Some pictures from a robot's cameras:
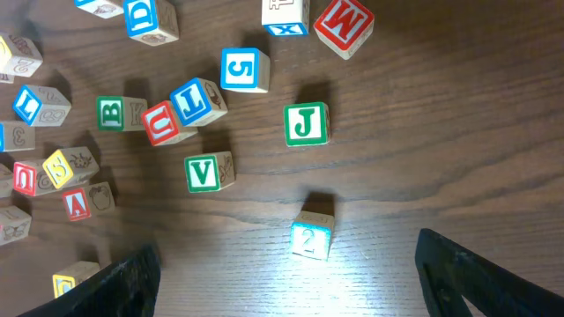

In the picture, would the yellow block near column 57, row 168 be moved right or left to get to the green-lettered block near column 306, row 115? right
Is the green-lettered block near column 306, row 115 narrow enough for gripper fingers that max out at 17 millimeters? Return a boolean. False
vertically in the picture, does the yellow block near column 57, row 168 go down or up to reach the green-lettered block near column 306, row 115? up
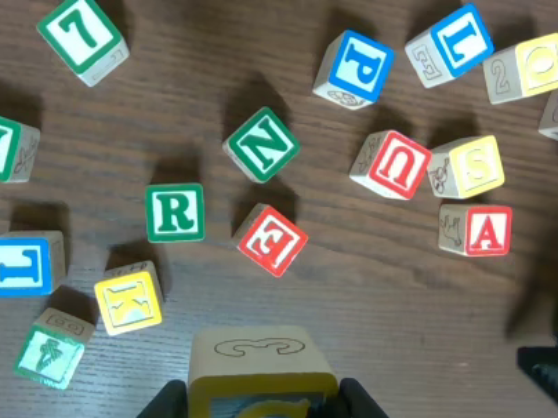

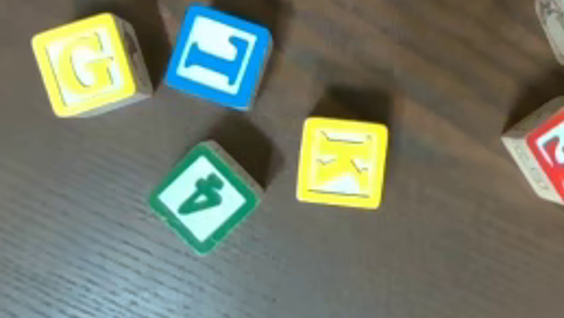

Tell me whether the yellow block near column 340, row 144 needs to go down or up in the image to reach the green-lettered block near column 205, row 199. down
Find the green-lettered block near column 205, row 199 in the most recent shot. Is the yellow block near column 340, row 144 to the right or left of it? right
